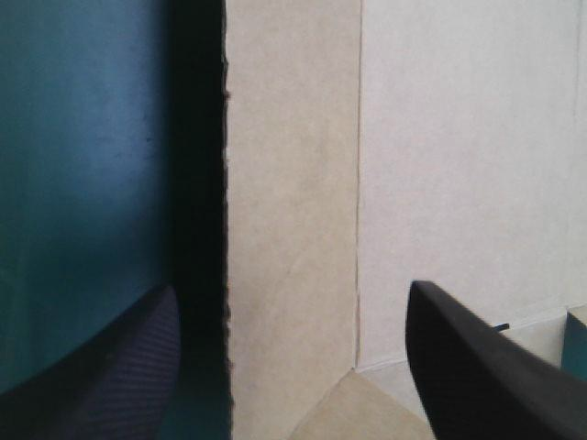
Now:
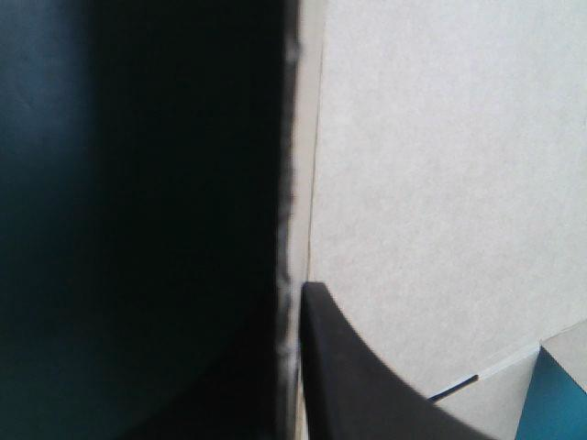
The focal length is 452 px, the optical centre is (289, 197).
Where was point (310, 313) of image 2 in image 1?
on the gripper
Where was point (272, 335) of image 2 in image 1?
on the gripper
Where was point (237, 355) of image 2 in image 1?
on the gripper
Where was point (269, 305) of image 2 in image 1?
on the gripper
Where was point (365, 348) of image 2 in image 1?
on the gripper
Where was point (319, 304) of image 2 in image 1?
on the gripper
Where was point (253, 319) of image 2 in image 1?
on the gripper
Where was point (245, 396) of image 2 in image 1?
on the gripper
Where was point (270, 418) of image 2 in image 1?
on the gripper
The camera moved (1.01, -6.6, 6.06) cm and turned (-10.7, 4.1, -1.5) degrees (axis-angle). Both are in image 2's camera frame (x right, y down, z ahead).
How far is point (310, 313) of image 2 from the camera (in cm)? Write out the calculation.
In image 1: it moves with the camera, so can't triangulate
Estimated depth ≈ 9.7 cm
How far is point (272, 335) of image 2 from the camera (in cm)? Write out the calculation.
In image 1: it moves with the camera, so can't triangulate
Estimated depth ≈ 9.1 cm
